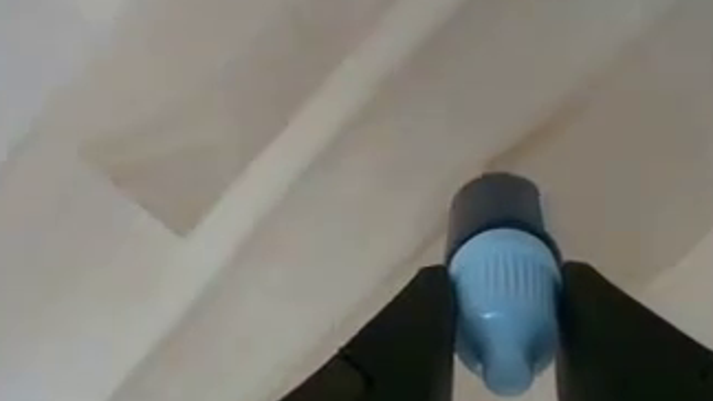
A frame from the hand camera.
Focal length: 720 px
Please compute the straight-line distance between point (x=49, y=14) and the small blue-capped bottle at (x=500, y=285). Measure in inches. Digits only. 5.4
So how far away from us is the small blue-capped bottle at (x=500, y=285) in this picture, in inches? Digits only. 3.8
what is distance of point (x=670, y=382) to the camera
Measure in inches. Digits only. 2.6
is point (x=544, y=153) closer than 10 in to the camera Yes
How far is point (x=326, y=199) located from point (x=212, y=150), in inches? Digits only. 1.2
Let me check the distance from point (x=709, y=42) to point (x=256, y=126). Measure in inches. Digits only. 4.4
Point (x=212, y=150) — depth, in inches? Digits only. 7.2
